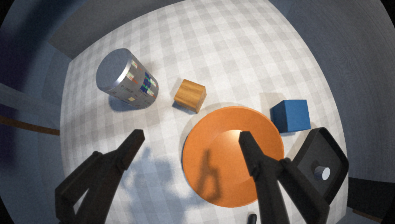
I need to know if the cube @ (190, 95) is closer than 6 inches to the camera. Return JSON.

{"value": false}

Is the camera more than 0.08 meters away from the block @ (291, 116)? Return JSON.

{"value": true}

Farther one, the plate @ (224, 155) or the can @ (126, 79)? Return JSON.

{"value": "plate"}

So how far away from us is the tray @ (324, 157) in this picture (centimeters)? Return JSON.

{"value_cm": 18.0}

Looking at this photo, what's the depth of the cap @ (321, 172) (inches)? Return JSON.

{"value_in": 6.1}

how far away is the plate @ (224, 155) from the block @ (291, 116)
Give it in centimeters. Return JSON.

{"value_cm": 12.8}

